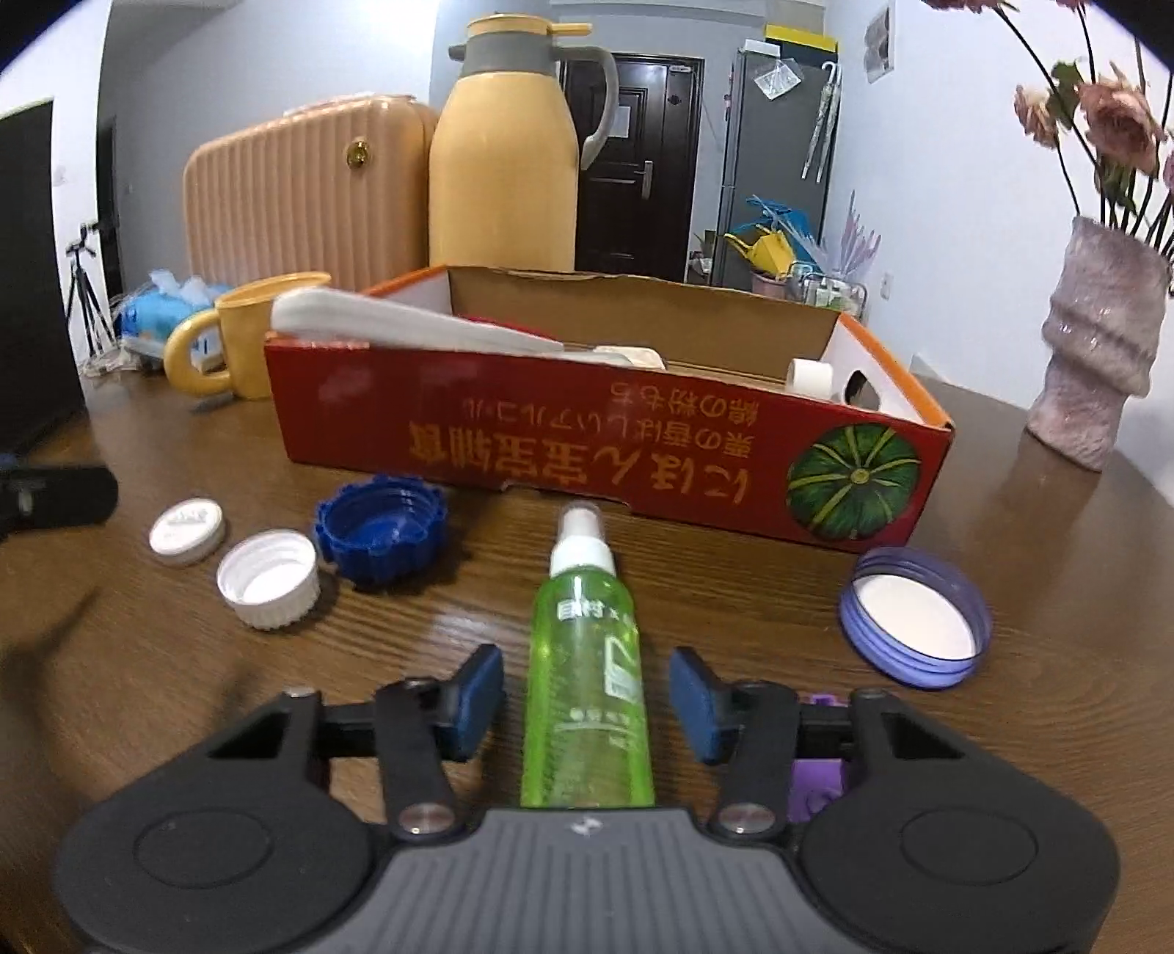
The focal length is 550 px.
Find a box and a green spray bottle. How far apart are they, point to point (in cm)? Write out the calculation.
Box: pixel (706, 442), depth ~ 21.5 cm
Green spray bottle: pixel (585, 756), depth ~ 10.6 cm
Offset in the image plane ~ 9.5 cm
Depth offset = 21.5 - 10.6 = 10.9 cm
Straight-line distance = sqrt(offset in the image plane**2 + depth offset**2) = sqrt(9.5**2 + 10.9**2) = 14.5 cm
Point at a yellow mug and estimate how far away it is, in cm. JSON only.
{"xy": [242, 312], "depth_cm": 30.5}
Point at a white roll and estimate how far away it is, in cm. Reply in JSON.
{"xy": [808, 379], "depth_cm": 31.3}
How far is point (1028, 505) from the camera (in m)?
0.292
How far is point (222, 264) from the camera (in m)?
0.446
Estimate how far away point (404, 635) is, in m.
0.181
